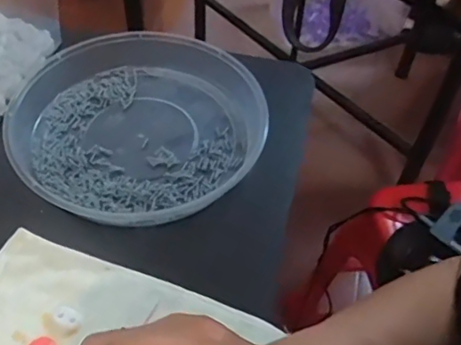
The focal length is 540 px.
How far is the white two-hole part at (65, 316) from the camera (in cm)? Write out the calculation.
Endpoints: (53, 317), (81, 318)
Actual span ≈ 2.0 cm
Apparent span = √((81 - 53)² + (318 - 317)²) = 28 px
Distance from the camera = focal length · actual span / apparent span = 540 · 2.0 / 28 = 38.6 cm
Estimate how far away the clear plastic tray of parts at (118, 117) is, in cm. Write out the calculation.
Endpoints: (2, 129), (268, 129)
Actual span ≈ 25.0 cm
Apparent span = 268 - 2 = 266 px
Distance from the camera = focal length · actual span / apparent span = 540 · 25.0 / 266 = 50.8 cm
